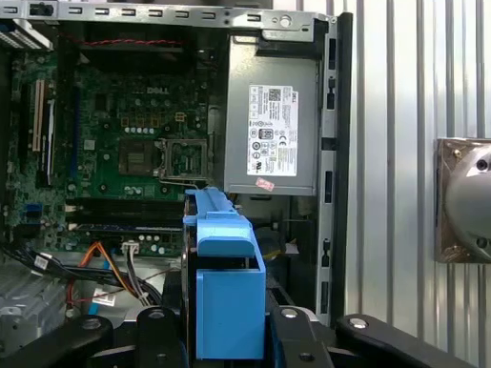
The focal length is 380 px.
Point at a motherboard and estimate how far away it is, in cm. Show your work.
Location: (108, 143)
Endpoints: (9, 148), (208, 161)
Size in pixels = √((208 − 9)² + (161 − 148)²) = 199 px
True size ≈ 24.5 cm
Depth = focal length × true size ÷ size in pixels = 380 × 24.5 ÷ 199 = 46.8 cm
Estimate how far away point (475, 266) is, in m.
0.485
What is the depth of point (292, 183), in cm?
32.3
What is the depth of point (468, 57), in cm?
49.4
